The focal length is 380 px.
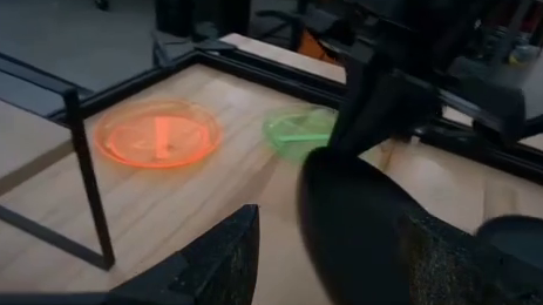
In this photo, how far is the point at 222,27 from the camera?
291.8 cm

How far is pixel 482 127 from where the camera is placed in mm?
257

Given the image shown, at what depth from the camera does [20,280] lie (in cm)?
33.2

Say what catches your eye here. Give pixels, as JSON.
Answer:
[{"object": "tilted black plate", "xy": [360, 256]}]

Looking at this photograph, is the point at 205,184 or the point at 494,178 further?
the point at 494,178

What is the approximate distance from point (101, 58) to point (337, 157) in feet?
8.929

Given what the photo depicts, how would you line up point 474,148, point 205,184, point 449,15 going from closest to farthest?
1. point 449,15
2. point 205,184
3. point 474,148

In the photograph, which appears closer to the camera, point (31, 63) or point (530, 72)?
point (31, 63)

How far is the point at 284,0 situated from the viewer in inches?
141.49

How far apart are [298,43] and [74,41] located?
5.205ft

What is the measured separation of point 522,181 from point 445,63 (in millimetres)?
401

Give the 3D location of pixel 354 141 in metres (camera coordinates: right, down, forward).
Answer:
(0.060, -0.008, 0.272)

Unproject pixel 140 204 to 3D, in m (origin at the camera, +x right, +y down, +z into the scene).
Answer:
(-0.140, 0.056, 0.417)

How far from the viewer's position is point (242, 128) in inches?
22.18

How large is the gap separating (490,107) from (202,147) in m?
0.369

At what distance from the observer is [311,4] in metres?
2.622

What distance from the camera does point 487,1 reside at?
24.5cm

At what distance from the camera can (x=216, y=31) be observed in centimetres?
294.6
